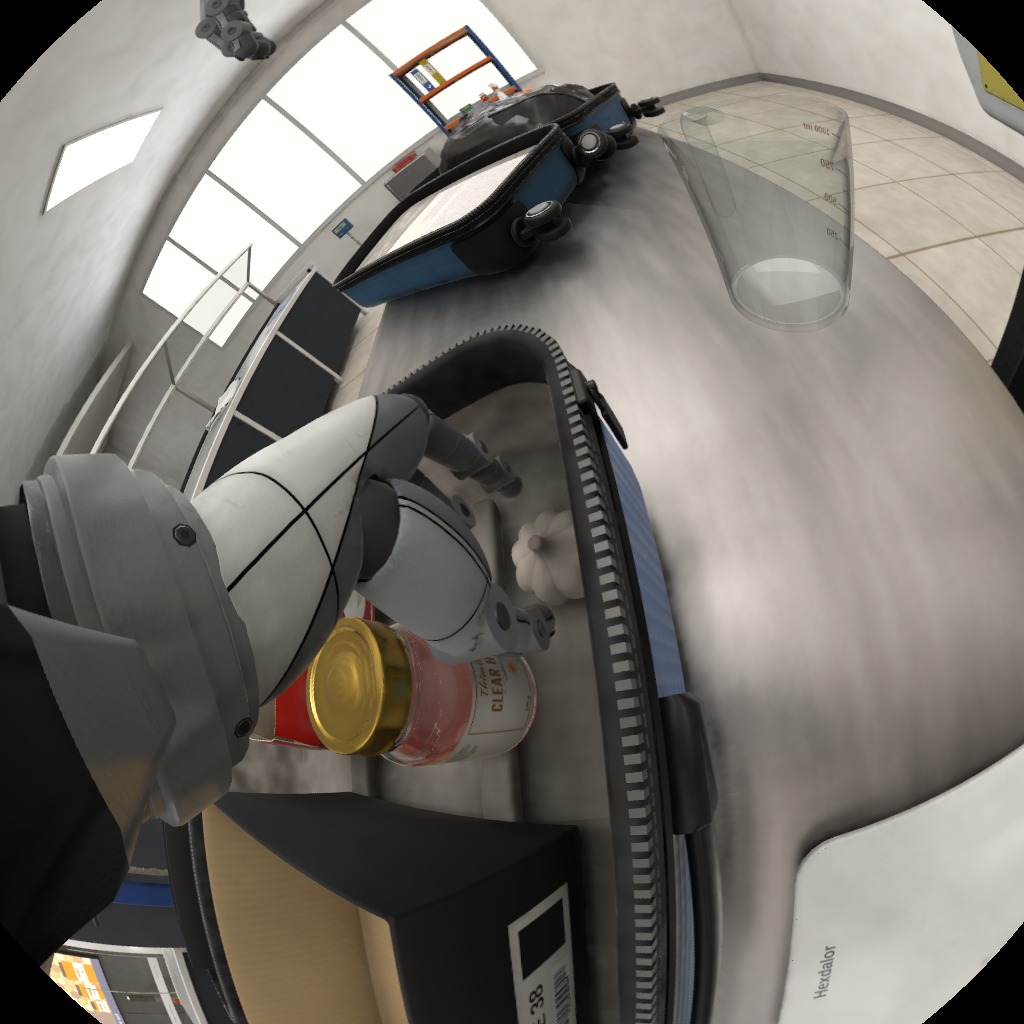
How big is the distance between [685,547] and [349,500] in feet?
0.60

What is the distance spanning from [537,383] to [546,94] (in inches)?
26.34

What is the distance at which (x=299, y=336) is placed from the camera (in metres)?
2.58

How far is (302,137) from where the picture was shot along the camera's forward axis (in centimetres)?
253.7

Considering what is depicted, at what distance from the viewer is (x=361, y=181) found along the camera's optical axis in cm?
321.5

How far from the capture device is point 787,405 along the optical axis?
196 mm

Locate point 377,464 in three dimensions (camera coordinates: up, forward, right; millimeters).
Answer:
(11, 90, -32)

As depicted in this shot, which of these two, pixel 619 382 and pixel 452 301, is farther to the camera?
pixel 452 301

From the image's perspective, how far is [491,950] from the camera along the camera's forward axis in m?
0.08

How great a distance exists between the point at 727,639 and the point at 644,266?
0.33 m

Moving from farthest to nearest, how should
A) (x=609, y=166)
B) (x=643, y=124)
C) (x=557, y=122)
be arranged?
(x=643, y=124) → (x=609, y=166) → (x=557, y=122)

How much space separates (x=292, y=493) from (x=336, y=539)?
12mm

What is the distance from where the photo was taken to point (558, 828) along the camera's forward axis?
5.90 inches

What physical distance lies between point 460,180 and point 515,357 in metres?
0.69

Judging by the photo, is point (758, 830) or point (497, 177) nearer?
point (758, 830)

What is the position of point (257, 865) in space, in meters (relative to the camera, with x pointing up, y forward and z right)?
(-0.231, 0.144, -0.166)

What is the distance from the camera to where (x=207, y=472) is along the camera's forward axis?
1.71 m

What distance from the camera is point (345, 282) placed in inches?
23.55

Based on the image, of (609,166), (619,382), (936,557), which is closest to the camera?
(936,557)

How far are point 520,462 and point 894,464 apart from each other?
0.763 feet

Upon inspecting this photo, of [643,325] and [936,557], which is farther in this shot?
[643,325]

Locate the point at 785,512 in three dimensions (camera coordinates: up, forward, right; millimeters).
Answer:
(0, 178, 147)

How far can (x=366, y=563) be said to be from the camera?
8.3 centimetres
